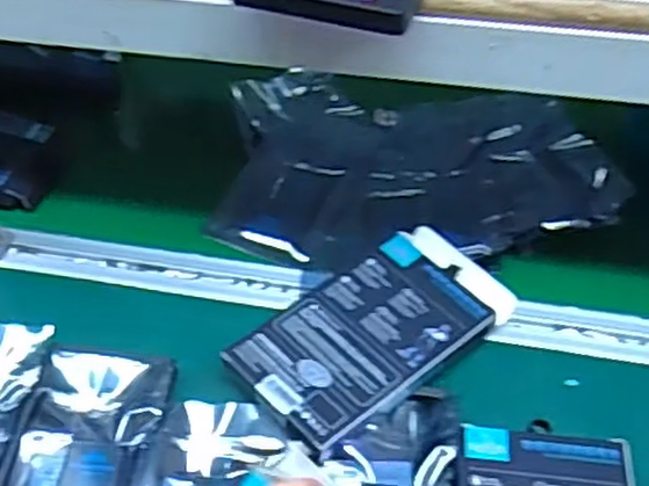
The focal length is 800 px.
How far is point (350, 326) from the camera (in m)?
0.529
